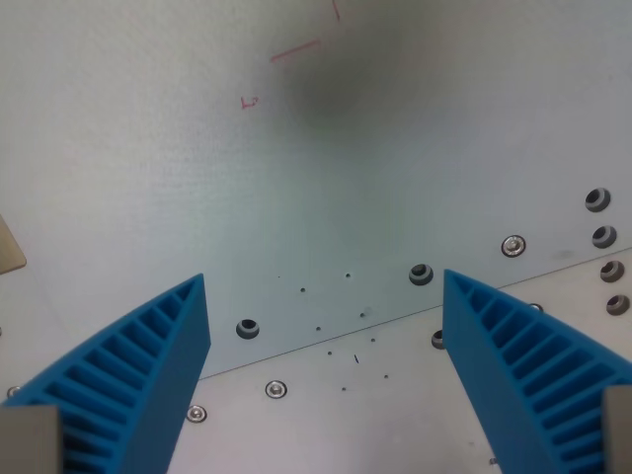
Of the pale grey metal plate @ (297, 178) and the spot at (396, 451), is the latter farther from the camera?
yes
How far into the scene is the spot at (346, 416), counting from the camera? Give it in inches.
Looks like 22.1 inches.
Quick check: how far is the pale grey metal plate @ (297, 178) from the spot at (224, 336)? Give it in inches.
It comes to 6.2 inches.
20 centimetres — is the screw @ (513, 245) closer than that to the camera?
no
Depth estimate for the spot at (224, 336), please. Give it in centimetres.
Around 51.9 centimetres.
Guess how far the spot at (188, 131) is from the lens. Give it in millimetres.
It's about 439 millimetres away.
